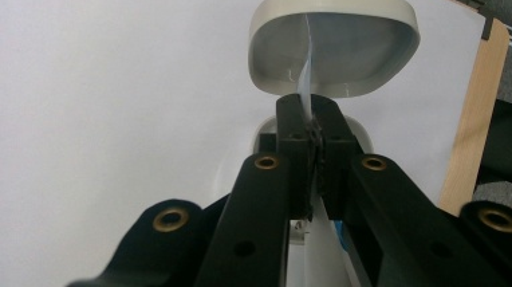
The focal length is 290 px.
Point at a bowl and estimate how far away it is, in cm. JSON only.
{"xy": [335, 46], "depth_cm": 13.3}
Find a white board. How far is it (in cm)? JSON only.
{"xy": [121, 66], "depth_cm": 27.7}
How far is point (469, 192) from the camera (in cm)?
29.3
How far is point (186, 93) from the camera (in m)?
0.277
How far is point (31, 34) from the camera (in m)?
0.276
